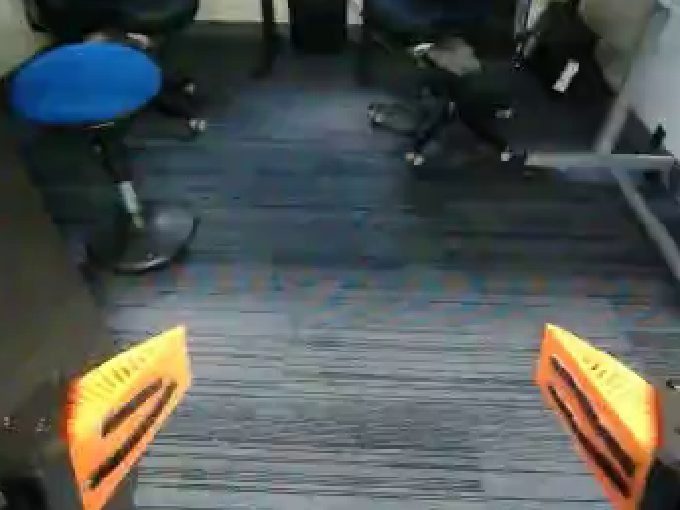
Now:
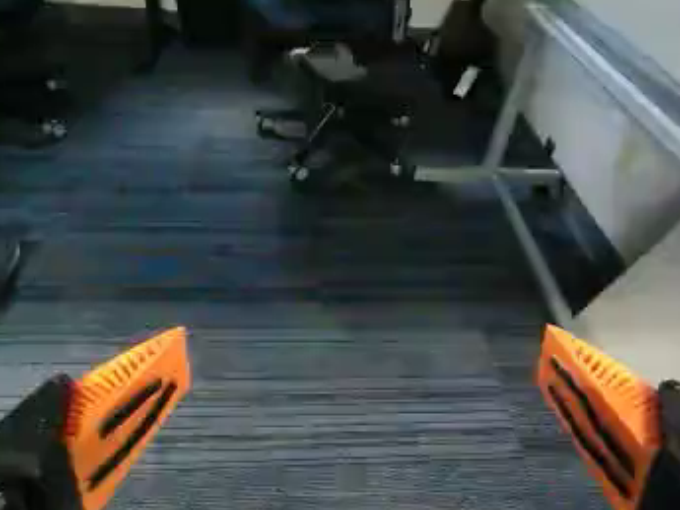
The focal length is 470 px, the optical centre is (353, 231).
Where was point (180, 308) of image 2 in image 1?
[327, 271]
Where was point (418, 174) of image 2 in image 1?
[530, 160]
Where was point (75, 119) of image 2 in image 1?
[212, 115]
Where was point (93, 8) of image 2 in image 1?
[214, 23]
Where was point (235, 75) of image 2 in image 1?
[343, 77]
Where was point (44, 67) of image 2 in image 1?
[180, 74]
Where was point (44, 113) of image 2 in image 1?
[190, 110]
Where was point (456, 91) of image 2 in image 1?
[556, 86]
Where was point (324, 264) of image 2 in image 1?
[448, 238]
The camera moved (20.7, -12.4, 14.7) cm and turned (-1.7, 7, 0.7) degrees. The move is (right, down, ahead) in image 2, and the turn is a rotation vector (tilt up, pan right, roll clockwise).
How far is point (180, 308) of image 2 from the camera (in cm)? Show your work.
In image 1: (327, 271)
Lens distortion: small
With the camera's turn undone = (327, 271) rotated by (1.7, -7, -0.7) degrees = (269, 258)
Shift in x = 269 - 180 = 89 px
Pixels from centre = 269 - 353 = -84 px
Depth = (focal length * move right - pixels from centre * move ahead) / shift = (470 * 20.7 - (-84) * 14.7) / 89 = (9729 - (-1234.8)) / 89 = 10963.8 / 89 = 123.2 cm
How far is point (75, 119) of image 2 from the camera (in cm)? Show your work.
In image 1: (212, 115)
Lens distortion: small
With the camera's turn undone = (212, 115) rotated by (1.7, -7, -0.7) degrees = (144, 96)
Shift in x = 144 - 75 = 69 px
Pixels from centre = 144 - 353 = -209 px
Depth = (focal length * move right - pixels from centre * move ahead) / shift = (470 * 20.7 - (-209) * 14.7) / 69 = (9729 - (-3072.3)) / 69 = 12801.3 / 69 = 185.5 cm
